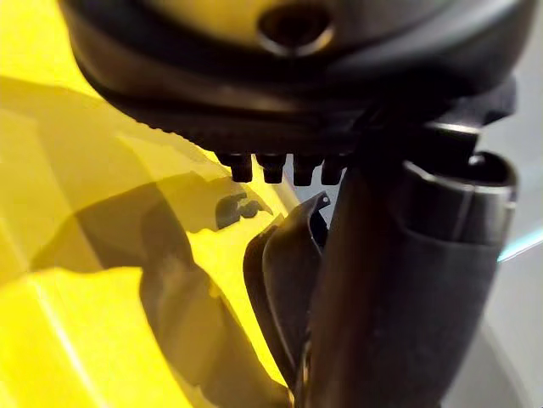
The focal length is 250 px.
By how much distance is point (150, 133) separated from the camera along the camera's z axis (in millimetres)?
153

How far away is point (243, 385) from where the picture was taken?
0.099 metres

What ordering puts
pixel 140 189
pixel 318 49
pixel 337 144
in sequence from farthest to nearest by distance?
pixel 140 189 > pixel 337 144 > pixel 318 49

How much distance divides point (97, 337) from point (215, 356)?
0.136 feet

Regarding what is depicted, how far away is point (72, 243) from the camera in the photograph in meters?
0.071

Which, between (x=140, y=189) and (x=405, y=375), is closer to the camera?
(x=405, y=375)

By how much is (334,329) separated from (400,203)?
3.6cm

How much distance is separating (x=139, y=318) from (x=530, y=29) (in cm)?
11.3

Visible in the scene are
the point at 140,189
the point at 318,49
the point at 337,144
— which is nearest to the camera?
the point at 318,49

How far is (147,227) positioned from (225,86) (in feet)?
0.224

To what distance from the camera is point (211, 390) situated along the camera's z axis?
0.084m

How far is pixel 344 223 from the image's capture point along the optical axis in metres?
0.061

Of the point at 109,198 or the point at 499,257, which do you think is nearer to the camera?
the point at 499,257

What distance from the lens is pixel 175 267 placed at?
0.099 meters

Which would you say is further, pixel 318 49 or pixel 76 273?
pixel 76 273

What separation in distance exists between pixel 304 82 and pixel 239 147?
0.032 meters

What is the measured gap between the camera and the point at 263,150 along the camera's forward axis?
0.072 meters

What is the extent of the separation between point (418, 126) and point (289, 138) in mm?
28

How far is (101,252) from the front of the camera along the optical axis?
0.077 m

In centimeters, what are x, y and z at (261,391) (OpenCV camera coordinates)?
(-0.9, 7.8, 11.4)

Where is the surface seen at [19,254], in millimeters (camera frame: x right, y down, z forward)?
(-65, 9, 61)

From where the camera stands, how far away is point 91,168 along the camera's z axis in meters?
0.085

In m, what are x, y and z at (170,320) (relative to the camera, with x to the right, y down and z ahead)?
(-0.038, 0.035, 0.086)
